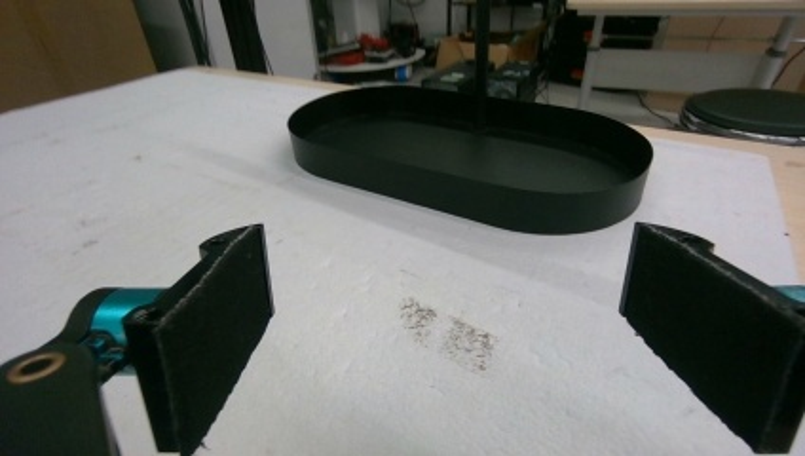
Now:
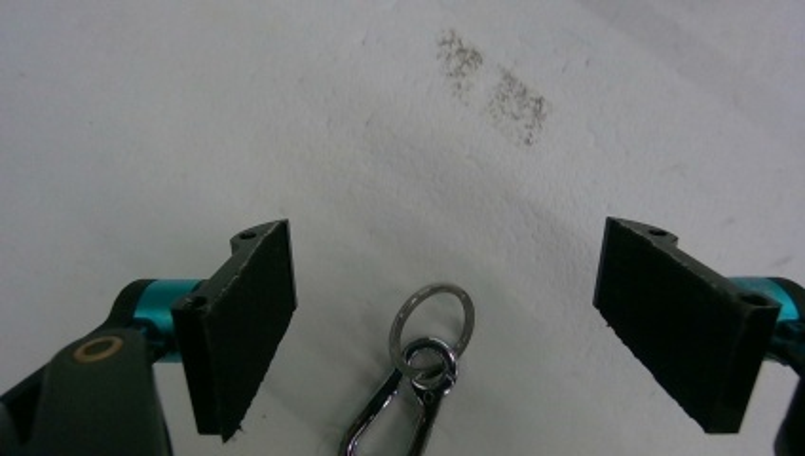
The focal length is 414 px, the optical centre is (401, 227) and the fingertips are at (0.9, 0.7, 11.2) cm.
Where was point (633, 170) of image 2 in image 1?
[580, 377]
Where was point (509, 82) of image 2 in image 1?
[459, 326]
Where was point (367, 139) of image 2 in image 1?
[346, 382]
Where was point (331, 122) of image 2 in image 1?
[317, 373]
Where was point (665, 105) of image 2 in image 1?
[592, 324]
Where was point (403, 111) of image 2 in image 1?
[376, 357]
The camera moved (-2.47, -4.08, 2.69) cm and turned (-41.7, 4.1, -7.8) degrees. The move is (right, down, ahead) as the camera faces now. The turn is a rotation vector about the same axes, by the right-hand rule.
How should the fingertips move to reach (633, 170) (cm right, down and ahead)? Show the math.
Same point in image 1: (580, 377)
Lens distortion: small
Corrected for the turn = (580, 377) rotated by (41.7, -4.1, 7.8) degrees = (544, 84)
Shift in x = 544 - 633 = -89 px
Pixels from centre = 544 - 401 = 143 px
Depth = (focal length * move right - pixels from centre * move ahead) / shift = (414 * (-2.47) - 143 * 2.69) / (-89) = (-1022.58 - 384.67) / (-89) = -1407.25 / (-89) = 15.8 cm
Right of the camera = (x - centre x) * depth / focal length = (633 - 401) * 15.8 / 414 = 8.9 cm
Down from the camera = (y - centre y) * depth / focal length = (170 - 227) * 15.8 / 414 = -2.2 cm
From the fingertips = (right, down, depth) - fingertips = (8.9, -2.2, 15.8) - (0.9, 0.7, 11.2) = (8.0, -2.9, 4.6) cm
Between the fingers? no
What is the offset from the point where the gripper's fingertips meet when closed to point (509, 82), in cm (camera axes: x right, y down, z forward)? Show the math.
Same point in image 1: (459, 326)
Lens distortion: small
Corrected for the turn = (459, 326) rotated by (41.7, -4.1, 7.8) degrees = (439, 12)
Shift in x = 439 - 509 = -70 px
Pixels from centre = 439 - 401 = 38 px
Depth = (focal length * move right - pixels from centre * move ahead) / shift = (414 * (-2.47) - 38 * 2.69) / (-70) = (-1022.58 - 102.22) / (-70) = -1124.8 / (-70) = 16.1 cm
Right of the camera = (x - centre x) * depth / focal length = (509 - 401) * 16.1 / 414 = 4.2 cm
Down from the camera = (y - centre y) * depth / focal length = (82 - 227) * 16.1 / 414 = -5.6 cm
From the fingertips = (right, down, depth) - fingertips = (4.2, -5.6, 16.1) - (0.9, 0.7, 11.2) = (3.3, -6.3, 4.9) cm
Between the fingers? no
